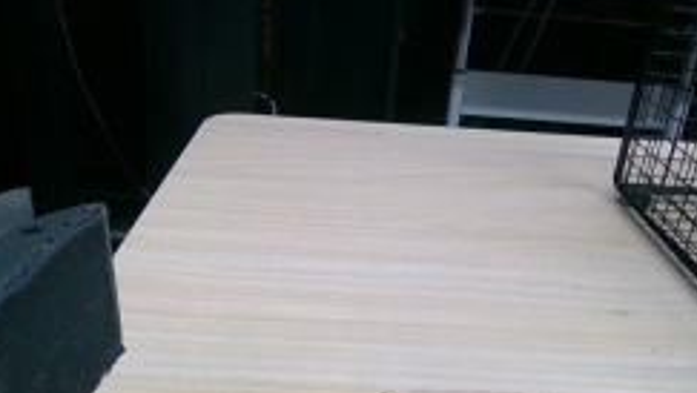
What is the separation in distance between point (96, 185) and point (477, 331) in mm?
1540

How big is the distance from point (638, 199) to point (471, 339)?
187mm

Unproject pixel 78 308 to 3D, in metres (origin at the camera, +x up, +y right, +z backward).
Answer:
(-0.013, -0.032, -0.075)

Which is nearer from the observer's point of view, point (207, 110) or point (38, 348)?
point (38, 348)

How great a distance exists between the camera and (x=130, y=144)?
1.58m

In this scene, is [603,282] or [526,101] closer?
[603,282]

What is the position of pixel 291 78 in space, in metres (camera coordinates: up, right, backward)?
(0.345, -0.167, -1.823)

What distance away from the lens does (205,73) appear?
1.53 metres

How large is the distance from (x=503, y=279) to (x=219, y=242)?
0.456 feet

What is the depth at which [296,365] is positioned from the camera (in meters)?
0.23

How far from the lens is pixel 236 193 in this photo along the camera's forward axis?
36.4cm

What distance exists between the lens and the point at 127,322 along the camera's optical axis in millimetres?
246

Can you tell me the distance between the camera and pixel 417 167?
41.7 cm

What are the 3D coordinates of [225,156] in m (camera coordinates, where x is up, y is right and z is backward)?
(0.027, -0.082, -0.416)

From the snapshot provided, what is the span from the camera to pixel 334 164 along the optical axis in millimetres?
413

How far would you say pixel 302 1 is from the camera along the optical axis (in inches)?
65.92

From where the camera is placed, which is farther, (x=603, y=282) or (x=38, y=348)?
(x=603, y=282)

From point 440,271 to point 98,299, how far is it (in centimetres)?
23.2

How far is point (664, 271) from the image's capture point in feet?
1.02

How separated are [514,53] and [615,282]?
1878 mm

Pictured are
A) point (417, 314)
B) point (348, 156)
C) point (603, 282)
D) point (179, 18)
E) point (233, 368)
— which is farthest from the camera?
point (179, 18)

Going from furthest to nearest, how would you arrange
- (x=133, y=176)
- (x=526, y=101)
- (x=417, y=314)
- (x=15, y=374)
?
(x=526, y=101), (x=133, y=176), (x=417, y=314), (x=15, y=374)

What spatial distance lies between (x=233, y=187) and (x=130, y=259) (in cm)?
9.5
